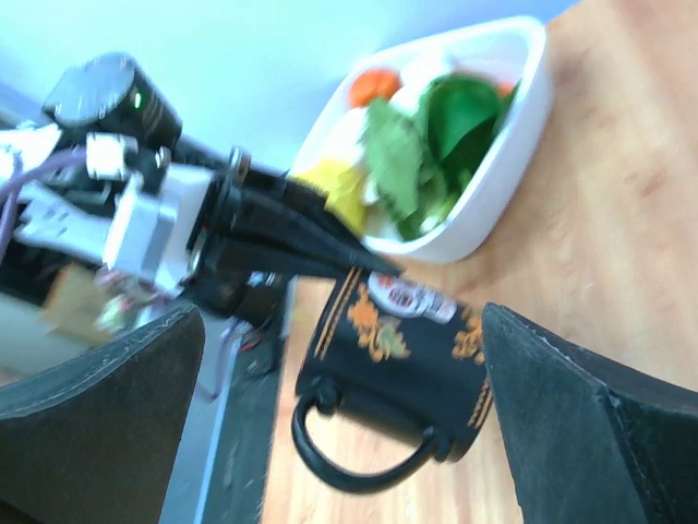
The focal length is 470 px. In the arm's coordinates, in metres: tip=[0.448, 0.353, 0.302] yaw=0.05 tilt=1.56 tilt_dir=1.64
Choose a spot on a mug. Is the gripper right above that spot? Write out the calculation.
Mug: pixel (394, 370)
Spot straight below the gripper: (592, 482)
Error right in the image: about -0.054 m
Error up in the image: about 0.042 m
Image right, in the arm's axes = (cos(yaw), sin(yaw)) = (cos(0.05), sin(0.05)) = (0.999, 0.050)
Image up, in the arm's axes = (-sin(yaw), cos(yaw)) = (-0.050, 0.999)
Move = error right * image right + error up * image up = -0.054 * (0.999, 0.050) + 0.042 * (-0.050, 0.999) = (-0.056, 0.039) m
New position = tip + move = (0.448, 0.353) + (-0.056, 0.039) = (0.392, 0.392) m
Distance to move = sqrt((-0.056)^2 + 0.039^2) = 0.068 m
Lined up (within 0.02 m)? 0.068 >= 0.02, so no
